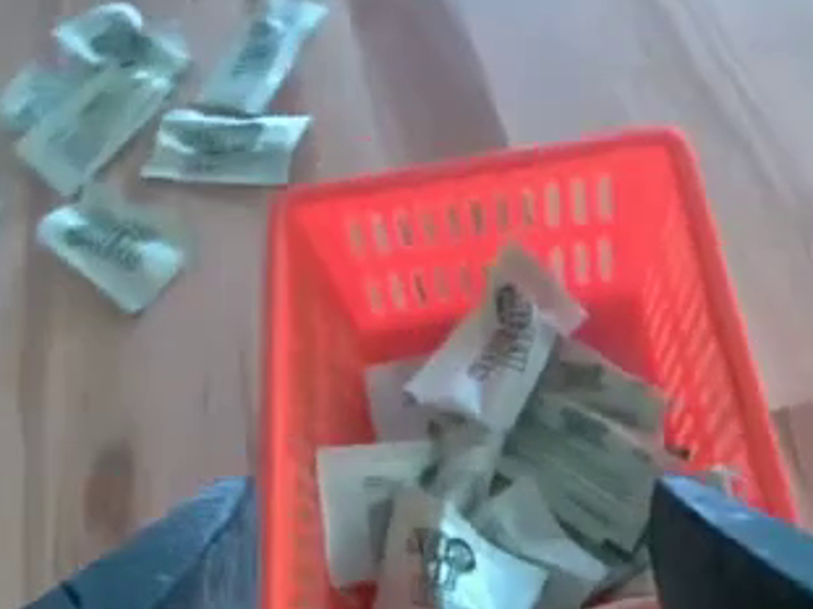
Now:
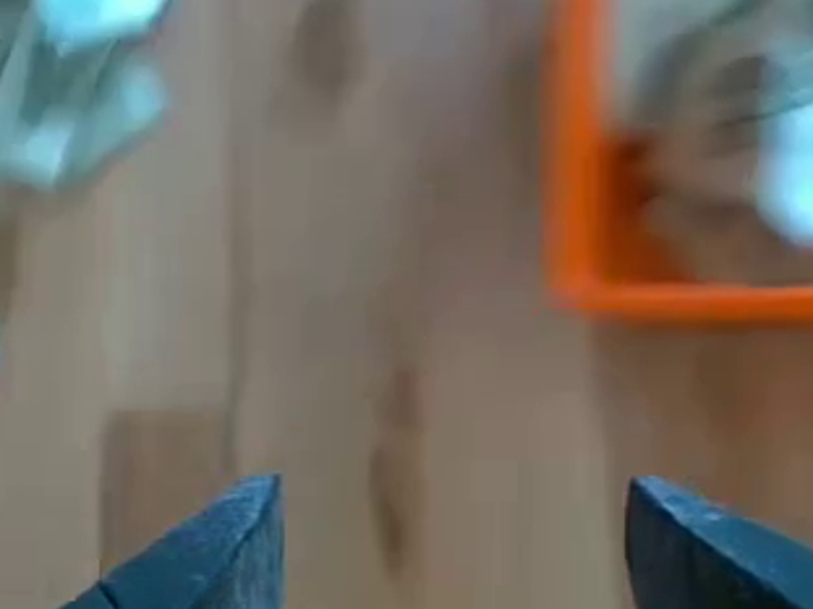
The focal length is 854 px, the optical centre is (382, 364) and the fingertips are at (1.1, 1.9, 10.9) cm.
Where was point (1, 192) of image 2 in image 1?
out of view
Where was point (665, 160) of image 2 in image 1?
[385, 601]
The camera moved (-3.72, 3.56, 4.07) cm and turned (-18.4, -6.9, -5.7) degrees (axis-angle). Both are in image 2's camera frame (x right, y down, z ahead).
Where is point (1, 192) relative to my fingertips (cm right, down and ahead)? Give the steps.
Match in image 1: out of view, so can't triangulate
Depth ≈ 25.9 cm
Right of the camera = (x − centre x) × depth ÷ focal length = (1 − 382) × 25.9 ÷ 854 = -11.6 cm
Down from the camera = (y − centre y) × depth ÷ focal length = (192 − 364) × 25.9 ÷ 854 = -5.2 cm
From the fingertips = (right, down, depth) − fingertips = (-11.6, -5.2, 25.9) − (1.1, 1.9, 10.9) = (-12.7, -7.1, 15.0) cm
Between the fingers? no
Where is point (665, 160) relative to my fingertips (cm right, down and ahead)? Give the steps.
Match in image 1: (385, 601)
Lens distortion: small
Without the rotation = (385, 601) rotated by (18.4, 6.9, 5.7) degrees = (478, 326)
Disparity in x = 478 − 665 = -187 px
Pixels from centre = 478 − 382 = 96 px
Depth = (focal length × move right − pixels from centre × move ahead) ÷ disparity = (854 × (-3.72) − 96 × 4.07) ÷ (-187) = (-3176.88 − 390.72) ÷ (-187) = -3567.6 ÷ (-187) = 19.1 cm
Right of the camera = (x − centre x) × depth ÷ focal length = (665 − 382) × 19.1 ÷ 854 = 6.3 cm
Down from the camera = (y − centre y) × depth ÷ focal length = (160 − 364) × 19.1 ÷ 854 = -4.6 cm
From the fingertips = (right, down, depth) − fingertips = (6.3, -4.6, 19.1) − (1.1, 1.9, 10.9) = (5.2, -6.5, 8.2) cm
Between the fingers? no
